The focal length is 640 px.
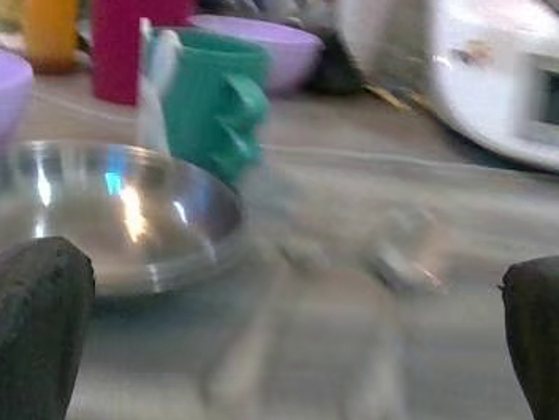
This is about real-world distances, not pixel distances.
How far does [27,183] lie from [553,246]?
1.054ft

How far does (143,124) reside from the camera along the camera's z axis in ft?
1.220

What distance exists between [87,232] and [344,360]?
14.6 centimetres

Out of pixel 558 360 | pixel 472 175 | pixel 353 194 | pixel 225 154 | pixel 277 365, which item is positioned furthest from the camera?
pixel 472 175

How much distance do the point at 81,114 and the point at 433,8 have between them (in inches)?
12.91

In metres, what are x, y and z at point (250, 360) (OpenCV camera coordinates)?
(-0.012, 0.062, 0.261)

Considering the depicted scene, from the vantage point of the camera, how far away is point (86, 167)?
354 mm

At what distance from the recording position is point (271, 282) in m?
0.322

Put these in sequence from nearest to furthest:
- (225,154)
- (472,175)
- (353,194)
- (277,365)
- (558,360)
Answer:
(558,360) < (277,365) < (225,154) < (353,194) < (472,175)

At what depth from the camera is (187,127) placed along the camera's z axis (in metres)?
0.359

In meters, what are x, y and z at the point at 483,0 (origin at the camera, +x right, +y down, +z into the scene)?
(0.180, -0.185, 0.596)

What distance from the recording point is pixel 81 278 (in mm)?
97

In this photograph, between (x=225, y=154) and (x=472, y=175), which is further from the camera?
(x=472, y=175)

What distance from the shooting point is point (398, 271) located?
1.125ft

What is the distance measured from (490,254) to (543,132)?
0.662ft

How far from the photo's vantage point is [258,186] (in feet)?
1.461

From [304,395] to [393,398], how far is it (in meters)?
0.036

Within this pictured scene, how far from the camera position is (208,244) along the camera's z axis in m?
0.311

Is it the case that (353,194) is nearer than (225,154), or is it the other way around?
(225,154)

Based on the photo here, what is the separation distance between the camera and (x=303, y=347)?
27.6 cm

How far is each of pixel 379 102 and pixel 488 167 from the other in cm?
19.8

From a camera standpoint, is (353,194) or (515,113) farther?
(515,113)

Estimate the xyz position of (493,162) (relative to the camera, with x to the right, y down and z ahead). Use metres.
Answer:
(0.187, -0.041, 0.585)
